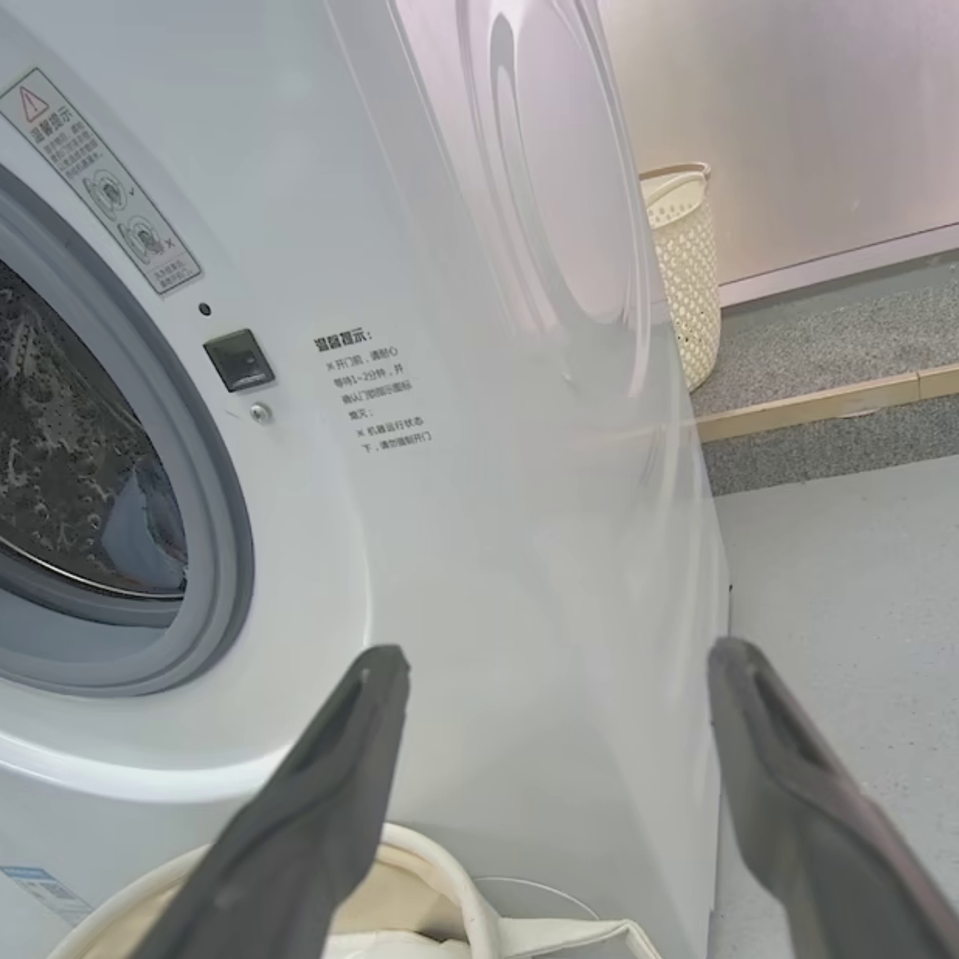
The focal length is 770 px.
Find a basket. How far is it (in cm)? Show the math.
Pixel: (675, 183)
Edges: (673, 165), (708, 374)
Apparent size = √((708 - 673)² + (374 - 165)²) = 212 px
True size ≈ 26.4 cm
Depth = focal length · true size / apparent size = 770 · 26.4 / 212 = 95.9 cm
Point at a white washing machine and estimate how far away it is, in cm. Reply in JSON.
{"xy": [123, 359], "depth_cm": 32.0}
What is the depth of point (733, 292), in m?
1.236
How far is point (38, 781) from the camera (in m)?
0.544
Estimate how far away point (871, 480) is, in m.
0.971
